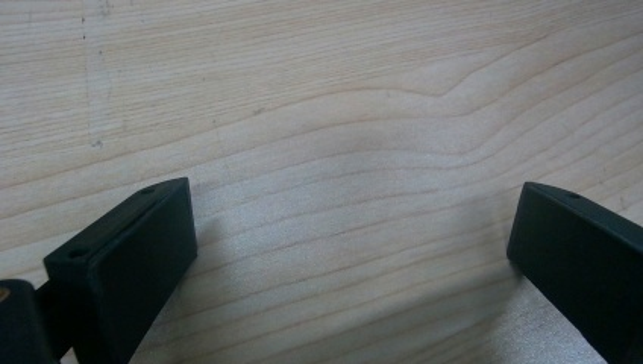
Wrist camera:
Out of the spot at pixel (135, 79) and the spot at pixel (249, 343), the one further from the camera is the spot at pixel (135, 79).
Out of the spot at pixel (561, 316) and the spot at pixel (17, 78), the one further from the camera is the spot at pixel (17, 78).
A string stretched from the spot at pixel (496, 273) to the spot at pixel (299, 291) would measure 0.06 m.
